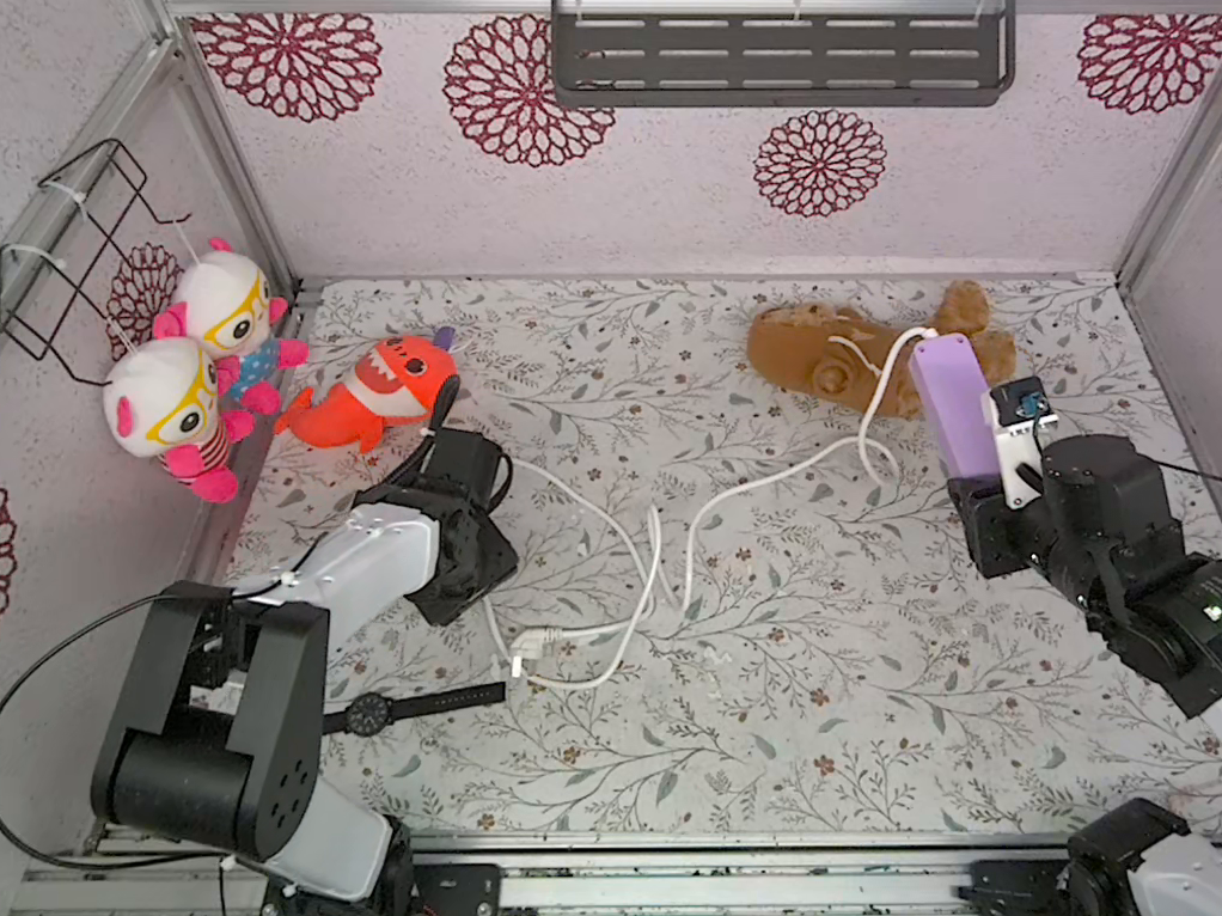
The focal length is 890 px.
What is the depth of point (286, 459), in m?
1.057
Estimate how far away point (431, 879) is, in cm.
77.1
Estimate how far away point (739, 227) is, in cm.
123.0
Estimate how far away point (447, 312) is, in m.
1.206
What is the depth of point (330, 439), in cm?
105.2
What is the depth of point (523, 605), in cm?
93.9
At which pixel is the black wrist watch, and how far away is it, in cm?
(367, 714), 86.1 cm
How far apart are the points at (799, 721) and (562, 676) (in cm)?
23.7
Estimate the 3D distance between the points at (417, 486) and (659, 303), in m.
0.546
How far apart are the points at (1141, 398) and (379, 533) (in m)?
0.940
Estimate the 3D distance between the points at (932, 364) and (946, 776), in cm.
39.1
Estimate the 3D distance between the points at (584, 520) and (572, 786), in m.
0.280
